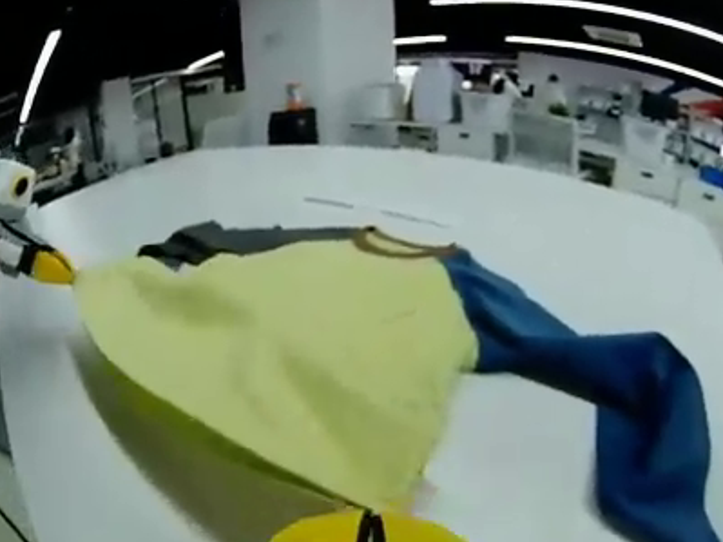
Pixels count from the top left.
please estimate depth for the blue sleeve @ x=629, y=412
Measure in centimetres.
That's 20.2 cm.

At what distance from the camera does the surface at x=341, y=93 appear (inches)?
Estimated at 119.0 in.

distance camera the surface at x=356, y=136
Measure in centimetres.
Close to 319.6 cm.

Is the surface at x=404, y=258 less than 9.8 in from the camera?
no

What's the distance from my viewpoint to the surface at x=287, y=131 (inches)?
About 114.5 in from the camera.

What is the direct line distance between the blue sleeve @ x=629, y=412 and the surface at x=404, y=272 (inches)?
roughly 9.8 in

